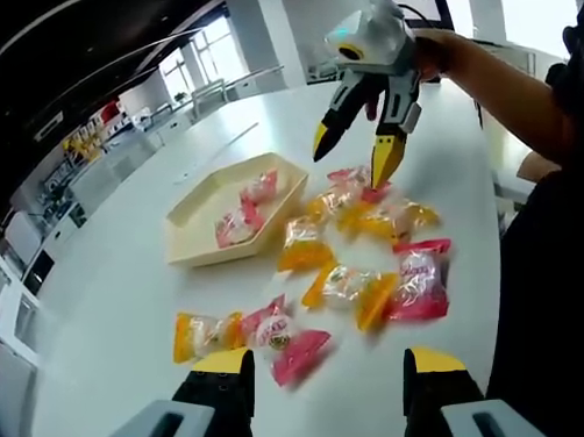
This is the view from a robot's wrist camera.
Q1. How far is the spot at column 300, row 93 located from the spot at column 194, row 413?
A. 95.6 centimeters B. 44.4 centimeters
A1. A

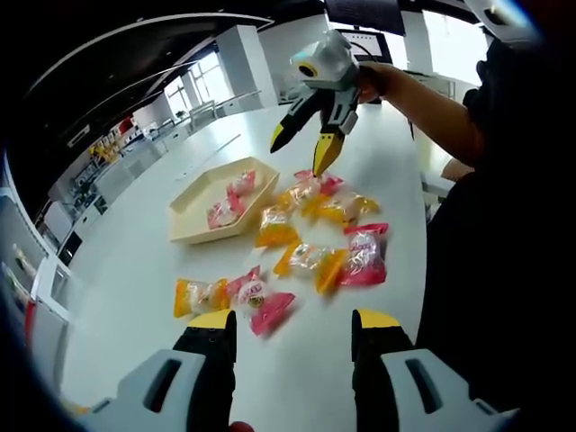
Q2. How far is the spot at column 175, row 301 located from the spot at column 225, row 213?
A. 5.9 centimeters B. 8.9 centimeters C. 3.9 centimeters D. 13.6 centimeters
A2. D

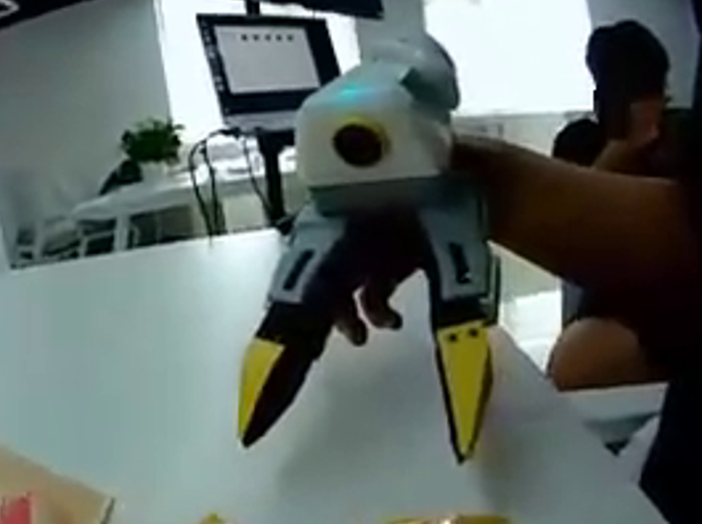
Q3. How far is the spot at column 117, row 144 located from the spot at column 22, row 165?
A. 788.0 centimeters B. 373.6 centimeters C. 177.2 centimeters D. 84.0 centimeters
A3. D

